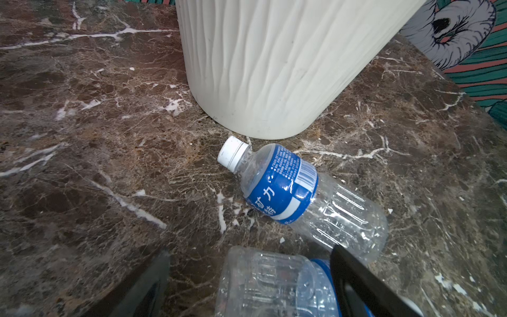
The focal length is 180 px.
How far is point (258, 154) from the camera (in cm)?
16.7
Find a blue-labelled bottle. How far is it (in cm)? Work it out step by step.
Position in the image: (300, 196)
Endpoints: (222, 148), (383, 247)
Apparent size = sqrt((383 - 222)**2 + (247 - 148)**2) = 189 px
Real size ~ 15.9 cm
Distance from the camera = focal length * real size / apparent size = 180 * 15.9 / 189 = 15.1 cm
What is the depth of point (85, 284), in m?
0.138
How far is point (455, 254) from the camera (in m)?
0.225
